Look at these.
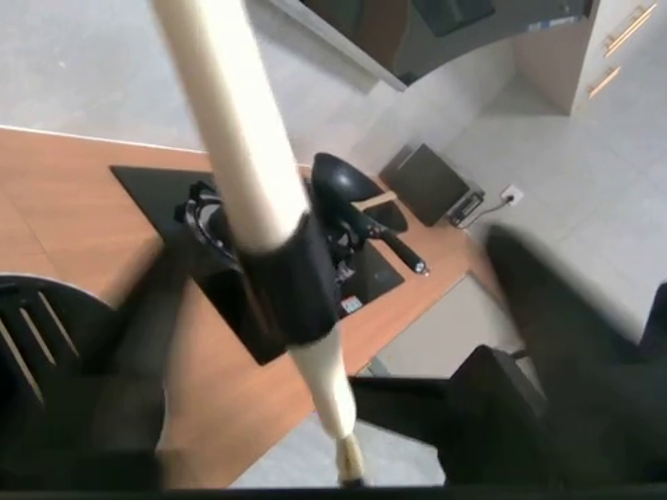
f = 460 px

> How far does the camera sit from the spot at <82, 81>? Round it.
0.62 meters
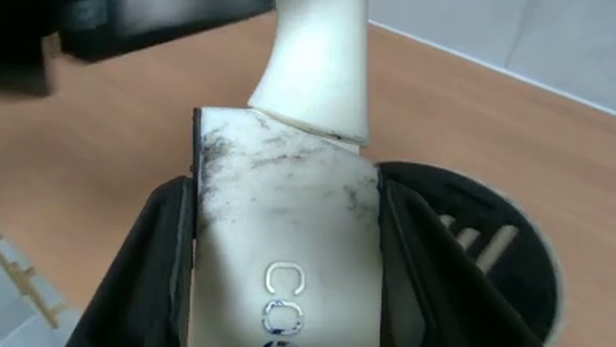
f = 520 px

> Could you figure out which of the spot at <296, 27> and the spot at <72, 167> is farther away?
The spot at <72, 167>
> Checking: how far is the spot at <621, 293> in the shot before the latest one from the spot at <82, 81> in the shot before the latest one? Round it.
1.97 meters
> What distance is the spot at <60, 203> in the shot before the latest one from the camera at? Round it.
0.55 meters
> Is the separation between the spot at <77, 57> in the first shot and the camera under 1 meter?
Yes
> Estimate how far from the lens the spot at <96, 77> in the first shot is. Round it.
0.63 meters
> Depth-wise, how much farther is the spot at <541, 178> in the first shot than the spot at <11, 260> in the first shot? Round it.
1.49 meters
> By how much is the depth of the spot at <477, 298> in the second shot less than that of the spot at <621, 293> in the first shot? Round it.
1.75 meters
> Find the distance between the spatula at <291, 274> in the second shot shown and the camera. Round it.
0.12 meters
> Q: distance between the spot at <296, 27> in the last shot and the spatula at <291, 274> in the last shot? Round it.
0.06 meters
